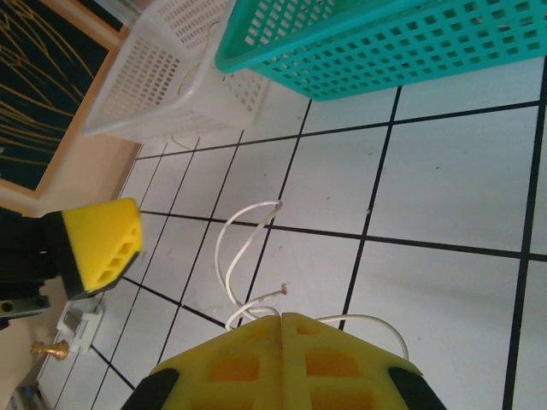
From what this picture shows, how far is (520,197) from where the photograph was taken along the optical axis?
19.6 cm

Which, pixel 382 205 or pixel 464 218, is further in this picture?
pixel 382 205

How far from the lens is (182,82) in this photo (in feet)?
1.973

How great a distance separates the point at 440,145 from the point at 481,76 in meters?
0.058

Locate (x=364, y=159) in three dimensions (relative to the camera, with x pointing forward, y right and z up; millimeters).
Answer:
(282, 76, 41)

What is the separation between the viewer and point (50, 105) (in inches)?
23.69

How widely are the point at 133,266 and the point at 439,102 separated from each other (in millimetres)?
422

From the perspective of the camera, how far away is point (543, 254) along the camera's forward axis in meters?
0.179

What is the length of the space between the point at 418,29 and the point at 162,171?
0.423 meters

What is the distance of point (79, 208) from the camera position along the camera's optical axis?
21.5cm

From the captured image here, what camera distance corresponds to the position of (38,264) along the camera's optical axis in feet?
0.696

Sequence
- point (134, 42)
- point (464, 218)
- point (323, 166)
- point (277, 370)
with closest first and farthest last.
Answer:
point (277, 370) < point (464, 218) < point (323, 166) < point (134, 42)

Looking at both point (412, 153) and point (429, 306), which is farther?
point (412, 153)

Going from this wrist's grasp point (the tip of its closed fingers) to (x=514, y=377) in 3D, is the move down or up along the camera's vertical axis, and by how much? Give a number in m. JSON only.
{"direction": "down", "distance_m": 0.050}

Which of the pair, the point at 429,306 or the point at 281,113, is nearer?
the point at 429,306

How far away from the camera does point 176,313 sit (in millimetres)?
370

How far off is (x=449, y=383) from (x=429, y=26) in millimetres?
207

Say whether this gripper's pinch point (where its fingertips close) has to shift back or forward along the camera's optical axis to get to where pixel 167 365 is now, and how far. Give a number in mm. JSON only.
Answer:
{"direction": "back", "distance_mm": 27}

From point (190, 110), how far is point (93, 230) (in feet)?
0.582

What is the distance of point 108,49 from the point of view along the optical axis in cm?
66.3

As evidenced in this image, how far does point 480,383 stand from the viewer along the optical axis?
0.175 m

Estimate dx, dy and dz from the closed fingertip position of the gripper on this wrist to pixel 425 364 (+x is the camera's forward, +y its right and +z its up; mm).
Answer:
(102, 87, -56)

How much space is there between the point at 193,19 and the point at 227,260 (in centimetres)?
43.5

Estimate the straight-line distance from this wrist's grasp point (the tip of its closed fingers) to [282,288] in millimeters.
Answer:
196

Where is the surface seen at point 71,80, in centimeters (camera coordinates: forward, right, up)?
(62.2, -37.6, 23.8)

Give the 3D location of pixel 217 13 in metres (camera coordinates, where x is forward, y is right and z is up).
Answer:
(0.526, -0.087, 0.307)

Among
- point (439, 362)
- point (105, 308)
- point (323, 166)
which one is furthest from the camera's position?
point (105, 308)
